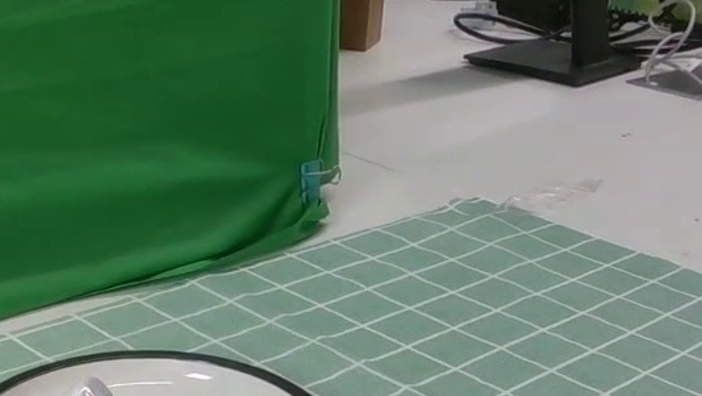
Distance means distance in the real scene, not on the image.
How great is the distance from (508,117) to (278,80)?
0.53 metres

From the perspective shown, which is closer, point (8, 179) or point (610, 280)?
point (8, 179)

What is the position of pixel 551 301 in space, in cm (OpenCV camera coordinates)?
(14.6, 7.5, 85.8)

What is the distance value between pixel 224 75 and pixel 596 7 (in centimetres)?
91.9

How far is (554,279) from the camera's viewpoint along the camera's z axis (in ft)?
2.96

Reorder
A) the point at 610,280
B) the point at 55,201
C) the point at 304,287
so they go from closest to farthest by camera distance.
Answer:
1. the point at 55,201
2. the point at 304,287
3. the point at 610,280

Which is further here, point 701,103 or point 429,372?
point 701,103

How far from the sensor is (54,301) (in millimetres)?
772

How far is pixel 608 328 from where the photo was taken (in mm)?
821

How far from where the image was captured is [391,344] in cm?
76.5

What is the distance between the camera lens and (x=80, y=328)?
743mm

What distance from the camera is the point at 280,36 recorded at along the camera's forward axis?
87.3cm

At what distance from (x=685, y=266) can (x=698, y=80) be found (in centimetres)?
72.4

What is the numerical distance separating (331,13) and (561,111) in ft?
1.83

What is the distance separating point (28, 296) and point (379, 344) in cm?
22.7

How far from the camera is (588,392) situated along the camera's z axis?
72.5 centimetres

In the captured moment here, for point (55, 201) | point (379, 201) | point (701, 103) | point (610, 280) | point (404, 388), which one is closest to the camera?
point (404, 388)

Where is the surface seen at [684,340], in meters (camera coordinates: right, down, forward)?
(0.231, 0.098, 0.818)

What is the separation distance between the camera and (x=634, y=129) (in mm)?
1355

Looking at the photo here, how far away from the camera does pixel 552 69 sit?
1.57 metres

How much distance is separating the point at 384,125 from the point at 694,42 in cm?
78.9

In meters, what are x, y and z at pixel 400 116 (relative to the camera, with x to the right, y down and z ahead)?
(0.054, -0.089, 1.321)
